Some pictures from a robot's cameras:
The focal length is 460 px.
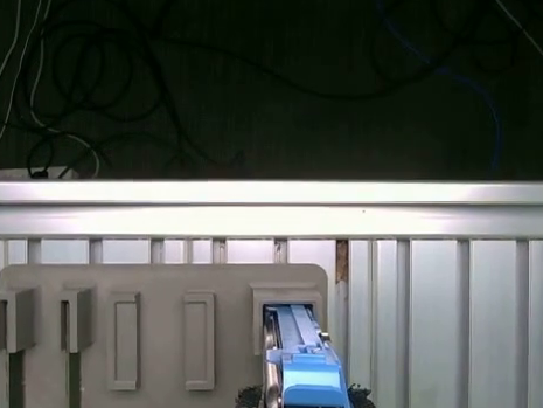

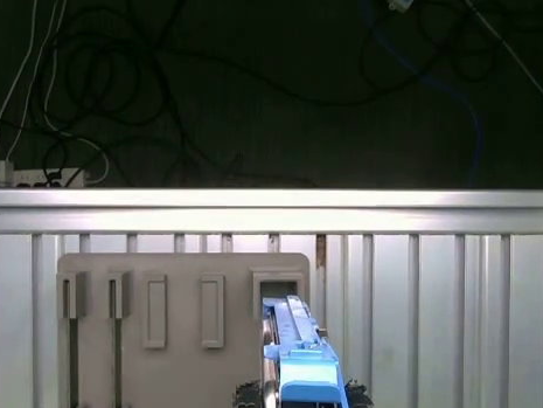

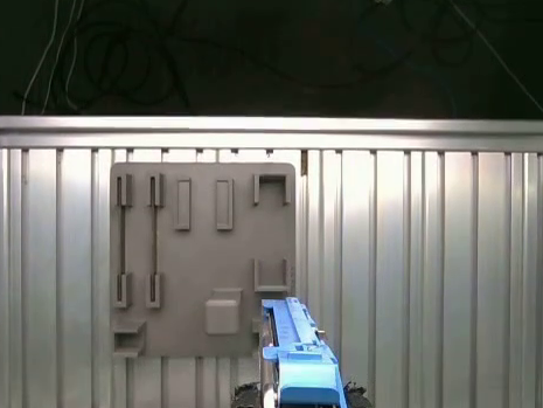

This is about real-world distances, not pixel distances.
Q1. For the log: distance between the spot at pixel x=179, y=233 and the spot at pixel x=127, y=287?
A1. 82 mm

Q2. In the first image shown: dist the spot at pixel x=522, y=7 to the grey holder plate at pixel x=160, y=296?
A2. 1264 mm

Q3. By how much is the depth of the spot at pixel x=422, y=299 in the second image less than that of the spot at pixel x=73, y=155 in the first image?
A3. 739 mm

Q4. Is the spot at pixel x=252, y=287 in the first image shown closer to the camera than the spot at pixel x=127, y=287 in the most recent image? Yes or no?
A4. Yes

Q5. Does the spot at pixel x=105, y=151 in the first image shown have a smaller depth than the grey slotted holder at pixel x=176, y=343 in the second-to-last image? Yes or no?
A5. No

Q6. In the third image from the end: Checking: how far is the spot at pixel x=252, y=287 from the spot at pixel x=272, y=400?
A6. 145 mm

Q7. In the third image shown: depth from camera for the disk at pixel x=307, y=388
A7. 133 mm

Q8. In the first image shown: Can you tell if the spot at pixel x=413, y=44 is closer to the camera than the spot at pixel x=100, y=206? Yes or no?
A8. No

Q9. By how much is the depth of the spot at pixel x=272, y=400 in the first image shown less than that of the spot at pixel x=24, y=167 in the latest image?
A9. 386 mm

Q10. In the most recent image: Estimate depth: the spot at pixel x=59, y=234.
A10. 519 mm

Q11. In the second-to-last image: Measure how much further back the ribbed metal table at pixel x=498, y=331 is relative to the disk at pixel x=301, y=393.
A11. 262 mm

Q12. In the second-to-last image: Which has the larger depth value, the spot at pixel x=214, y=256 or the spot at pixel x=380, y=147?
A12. The spot at pixel x=380, y=147

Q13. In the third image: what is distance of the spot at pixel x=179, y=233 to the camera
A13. 517 mm

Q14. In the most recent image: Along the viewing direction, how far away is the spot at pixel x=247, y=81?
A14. 1384 mm

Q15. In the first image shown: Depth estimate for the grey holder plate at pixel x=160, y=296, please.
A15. 285 mm

